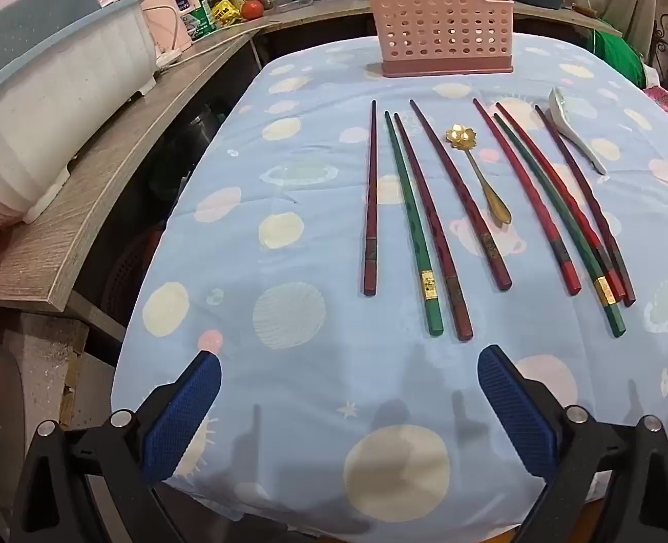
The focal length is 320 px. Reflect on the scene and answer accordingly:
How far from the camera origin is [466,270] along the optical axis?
0.181 m

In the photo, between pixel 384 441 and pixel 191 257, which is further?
pixel 191 257

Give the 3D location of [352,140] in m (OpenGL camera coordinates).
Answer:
(0.017, 0.124, -0.280)

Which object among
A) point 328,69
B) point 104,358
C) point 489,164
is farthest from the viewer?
point 328,69

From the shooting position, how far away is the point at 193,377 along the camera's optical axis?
0.093 metres

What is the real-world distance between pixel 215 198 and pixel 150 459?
25.7cm

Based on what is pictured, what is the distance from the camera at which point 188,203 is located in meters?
0.287

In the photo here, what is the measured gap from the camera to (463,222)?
20.1cm

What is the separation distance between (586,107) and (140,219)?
2.748 feet

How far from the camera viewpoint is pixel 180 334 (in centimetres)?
20.2

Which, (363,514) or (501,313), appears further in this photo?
(501,313)

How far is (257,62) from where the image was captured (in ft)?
2.247

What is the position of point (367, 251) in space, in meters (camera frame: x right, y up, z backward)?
(0.022, 0.013, -0.202)

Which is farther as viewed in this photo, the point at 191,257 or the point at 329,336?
the point at 191,257

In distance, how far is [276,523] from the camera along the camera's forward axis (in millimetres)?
131

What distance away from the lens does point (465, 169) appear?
22.9cm

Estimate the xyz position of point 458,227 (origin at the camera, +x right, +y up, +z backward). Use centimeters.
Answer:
(8.4, 2.9, -20.0)

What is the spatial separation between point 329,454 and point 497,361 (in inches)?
3.80

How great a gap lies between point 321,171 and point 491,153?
0.149m

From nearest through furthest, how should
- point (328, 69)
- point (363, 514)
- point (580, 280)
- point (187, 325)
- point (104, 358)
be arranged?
point (363, 514)
point (580, 280)
point (187, 325)
point (104, 358)
point (328, 69)

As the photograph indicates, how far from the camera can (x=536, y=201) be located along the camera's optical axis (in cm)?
19.1

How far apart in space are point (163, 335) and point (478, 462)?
0.713 feet

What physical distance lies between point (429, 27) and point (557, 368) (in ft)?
1.253
